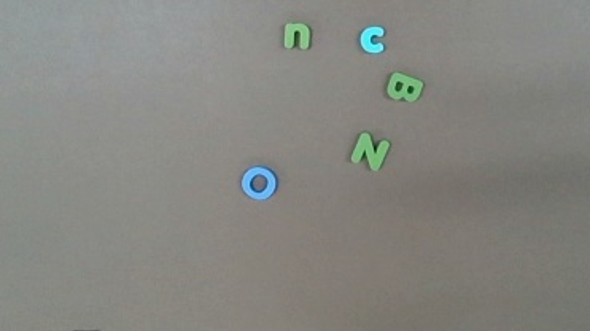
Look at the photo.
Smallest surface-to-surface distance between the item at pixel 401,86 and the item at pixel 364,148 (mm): 40 mm
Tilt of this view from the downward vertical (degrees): 12°
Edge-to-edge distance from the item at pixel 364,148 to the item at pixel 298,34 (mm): 98 mm
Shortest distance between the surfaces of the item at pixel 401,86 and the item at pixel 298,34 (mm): 83 mm
